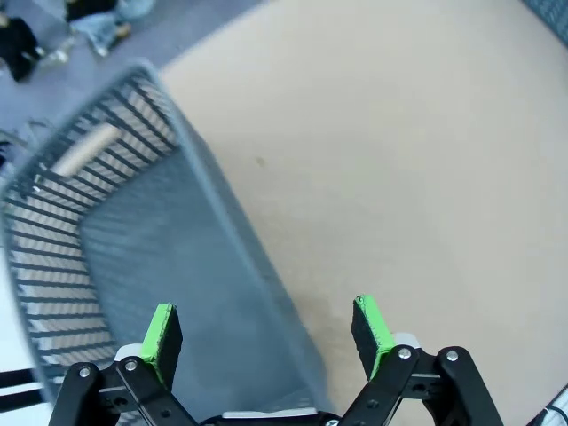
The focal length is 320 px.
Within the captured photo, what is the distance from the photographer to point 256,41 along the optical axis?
35.3 centimetres

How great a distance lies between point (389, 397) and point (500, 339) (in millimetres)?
262

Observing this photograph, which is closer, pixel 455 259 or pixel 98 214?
pixel 455 259

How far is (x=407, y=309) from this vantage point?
27.3cm

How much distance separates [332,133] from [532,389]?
354 millimetres

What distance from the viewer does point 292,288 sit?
0.967ft

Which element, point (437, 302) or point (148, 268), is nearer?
point (437, 302)

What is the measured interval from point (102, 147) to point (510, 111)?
1.431ft

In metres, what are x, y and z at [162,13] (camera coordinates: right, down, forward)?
(-0.720, -1.202, 1.571)

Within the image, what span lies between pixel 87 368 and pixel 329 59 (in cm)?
35.6

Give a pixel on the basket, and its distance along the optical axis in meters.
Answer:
(133, 222), 0.331 meters

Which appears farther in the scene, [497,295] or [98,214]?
[98,214]

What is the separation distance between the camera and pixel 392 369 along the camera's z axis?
8.7 centimetres

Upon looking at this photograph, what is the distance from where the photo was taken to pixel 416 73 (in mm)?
313

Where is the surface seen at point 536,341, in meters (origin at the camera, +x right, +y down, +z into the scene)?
(0.262, 0.131, 0.239)

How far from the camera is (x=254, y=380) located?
0.281 meters

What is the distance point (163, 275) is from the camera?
12.38 inches

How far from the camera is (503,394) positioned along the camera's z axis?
0.235 metres
